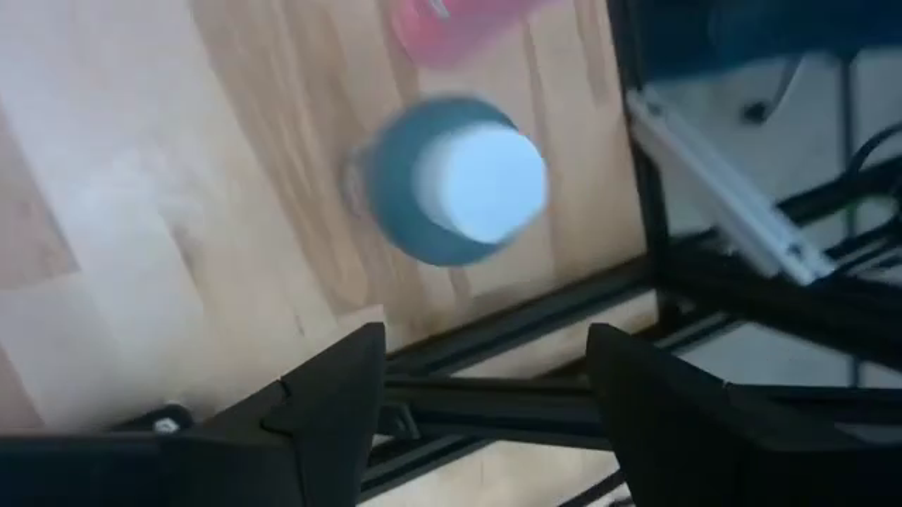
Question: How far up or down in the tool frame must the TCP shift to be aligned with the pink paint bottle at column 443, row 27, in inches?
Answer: up by 3.5 in

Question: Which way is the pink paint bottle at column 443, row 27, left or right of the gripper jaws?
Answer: left

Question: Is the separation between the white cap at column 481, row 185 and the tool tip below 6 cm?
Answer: yes

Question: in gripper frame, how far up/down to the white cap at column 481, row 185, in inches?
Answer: up by 1.4 in

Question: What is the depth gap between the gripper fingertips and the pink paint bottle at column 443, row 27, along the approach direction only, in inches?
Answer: 7.1 in

